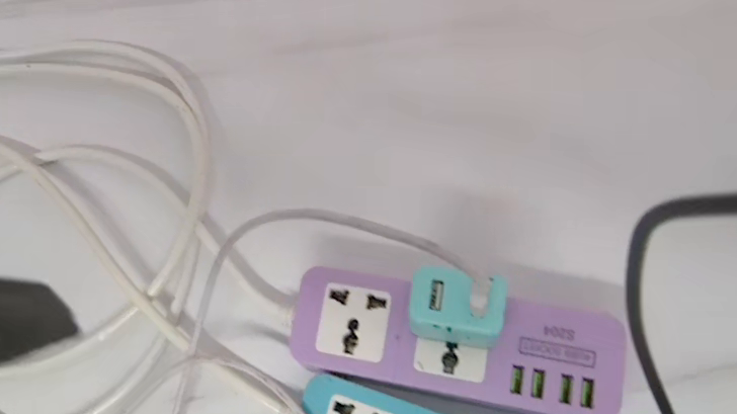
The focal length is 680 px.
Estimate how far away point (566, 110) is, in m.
0.381
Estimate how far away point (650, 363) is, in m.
0.338
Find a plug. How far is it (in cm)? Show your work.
Location: (456, 313)
Opposite edges: (411, 298), (505, 314)
Apparent span = sqrt((505 - 411)^2 + (314 - 298)^2) = 95 px
Real span: about 4.0 cm
Depth = focal length * real span / apparent span = 680 * 4.0 / 95 = 28.6 cm
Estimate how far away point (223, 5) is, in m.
0.441
